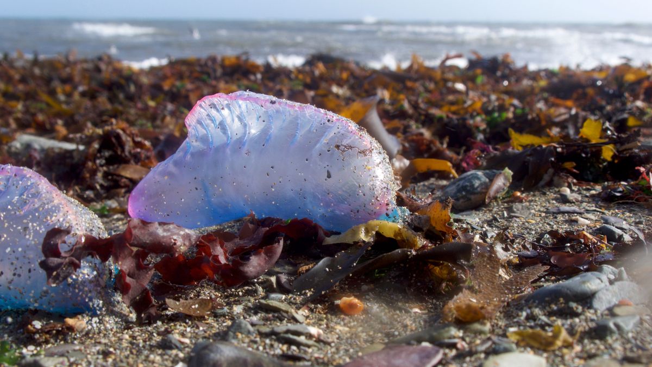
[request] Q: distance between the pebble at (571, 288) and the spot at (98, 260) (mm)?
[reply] Around 250 millimetres
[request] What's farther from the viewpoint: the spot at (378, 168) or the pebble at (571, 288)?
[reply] The spot at (378, 168)
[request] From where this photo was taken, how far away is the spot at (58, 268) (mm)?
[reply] Around 400 millimetres
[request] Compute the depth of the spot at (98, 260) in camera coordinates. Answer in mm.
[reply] Around 423 millimetres
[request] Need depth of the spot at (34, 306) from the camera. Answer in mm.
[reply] Around 418 millimetres
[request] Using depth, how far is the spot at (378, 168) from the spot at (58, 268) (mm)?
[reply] Around 190 millimetres
